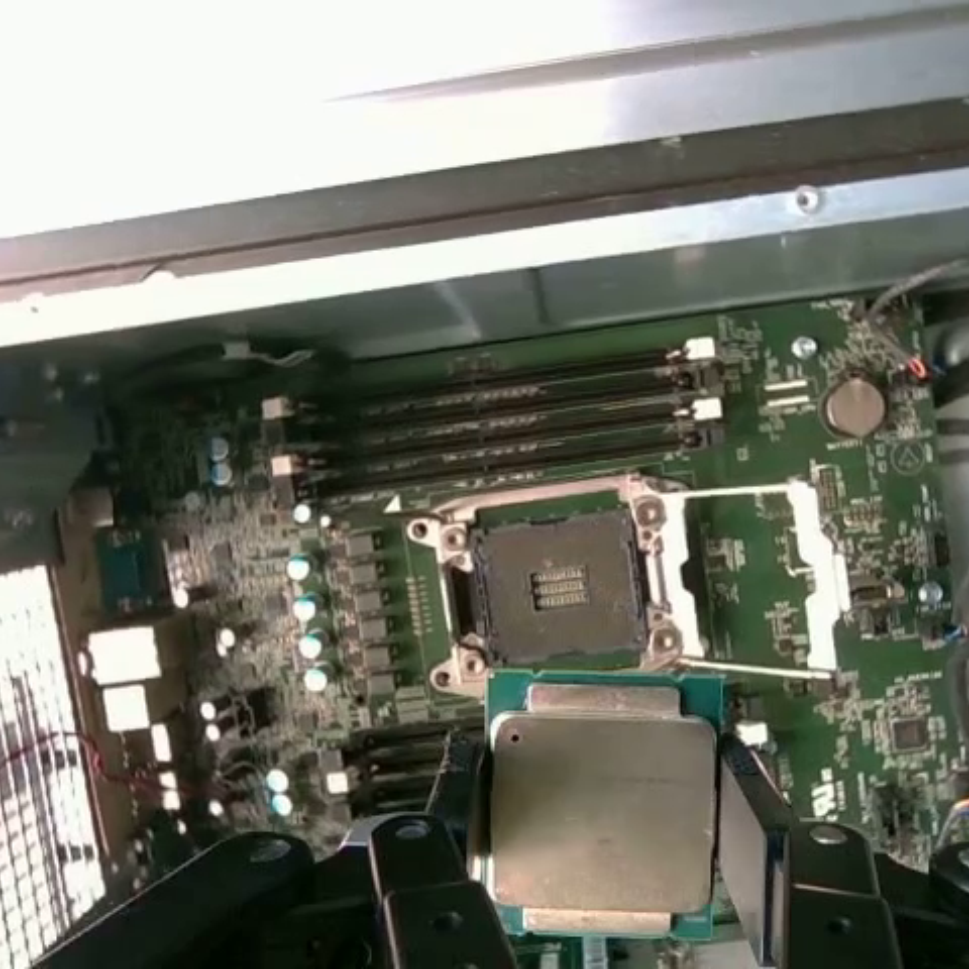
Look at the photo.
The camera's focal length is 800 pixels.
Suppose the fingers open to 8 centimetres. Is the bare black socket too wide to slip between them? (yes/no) No.
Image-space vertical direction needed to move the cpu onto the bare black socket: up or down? up
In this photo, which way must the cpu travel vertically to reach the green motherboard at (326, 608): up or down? up
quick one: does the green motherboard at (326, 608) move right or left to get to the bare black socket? right
